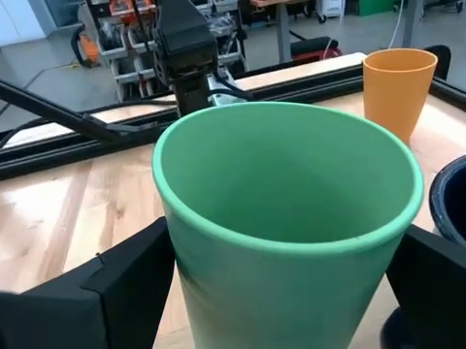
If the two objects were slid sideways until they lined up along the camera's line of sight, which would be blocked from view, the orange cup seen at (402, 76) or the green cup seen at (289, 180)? the orange cup
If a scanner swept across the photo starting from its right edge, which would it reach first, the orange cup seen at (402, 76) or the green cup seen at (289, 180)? the orange cup
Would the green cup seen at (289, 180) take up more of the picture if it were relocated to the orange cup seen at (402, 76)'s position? no
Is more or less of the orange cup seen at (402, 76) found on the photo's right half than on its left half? more
